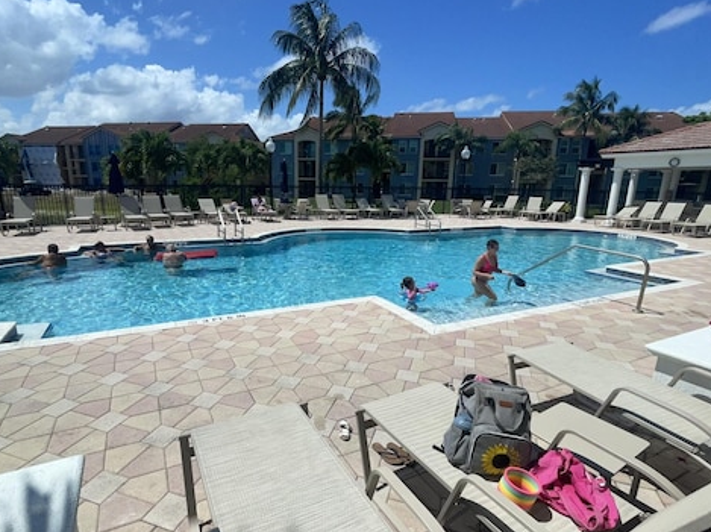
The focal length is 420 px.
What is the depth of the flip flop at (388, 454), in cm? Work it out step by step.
Edge pixels: (377, 442), (401, 466)
Real size ~ 24.9 cm
Size in the image = sqrt((401 - 377)**2 + (466 - 442)**2) = 34 px
Depth = focal length * real size / size in the image = 420 * 24.9 / 34 = 307.6 cm
